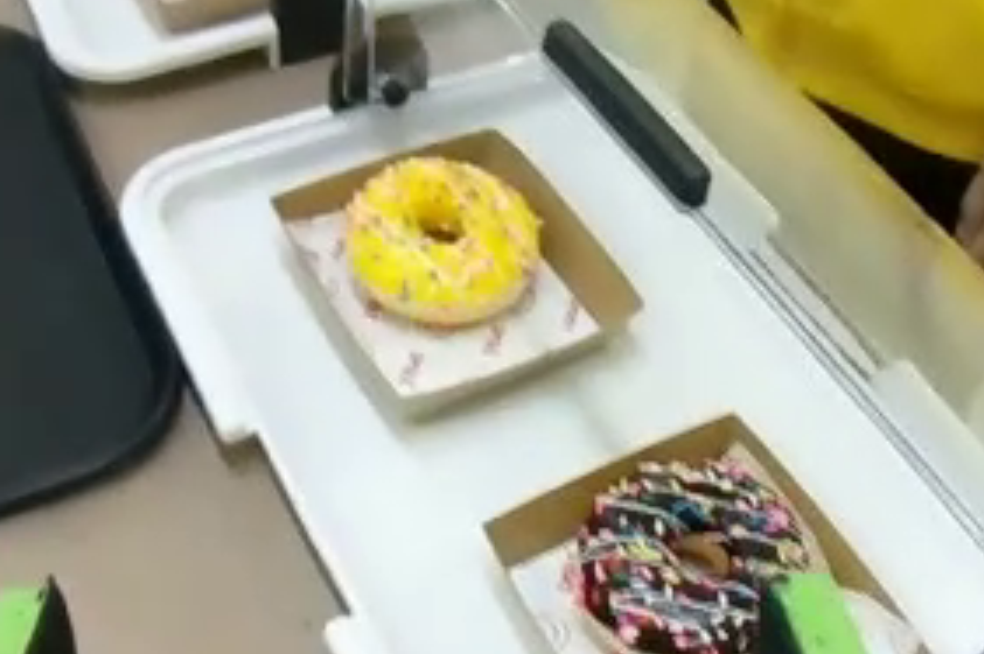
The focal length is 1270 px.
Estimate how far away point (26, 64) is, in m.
0.717
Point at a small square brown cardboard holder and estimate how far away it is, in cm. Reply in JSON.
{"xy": [576, 253], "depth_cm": 61.3}
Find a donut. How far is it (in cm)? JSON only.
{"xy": [442, 243], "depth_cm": 61.4}
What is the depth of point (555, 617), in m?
0.479
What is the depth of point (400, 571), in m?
0.500
